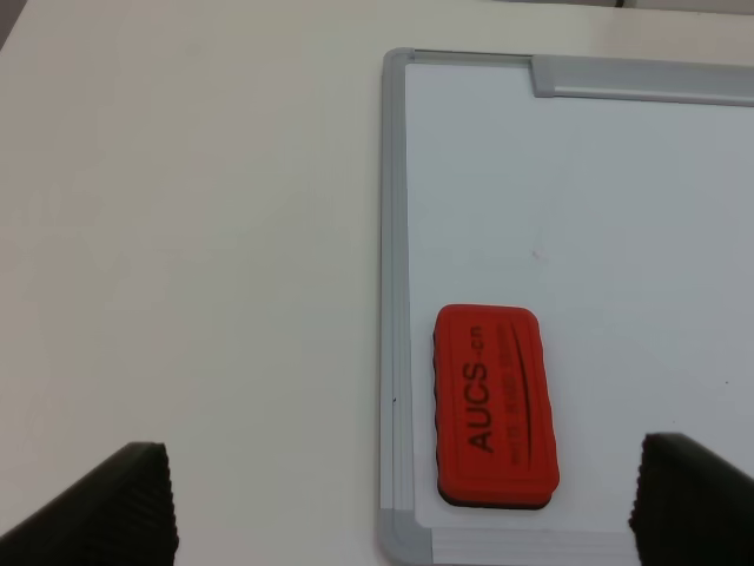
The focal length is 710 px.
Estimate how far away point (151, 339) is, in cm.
40.7
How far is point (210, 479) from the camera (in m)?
0.357
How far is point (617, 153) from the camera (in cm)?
52.7
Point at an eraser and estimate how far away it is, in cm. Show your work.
Pixel: (495, 408)
Opposite edges: (489, 306), (500, 507)
Size in pixels = sqrt((500 - 489)**2 + (507 - 306)**2) = 201 px
Physical size ~ 11.2 cm
Distance from the camera = focal length * physical size / size in pixels = 710 * 11.2 / 201 = 39.6 cm
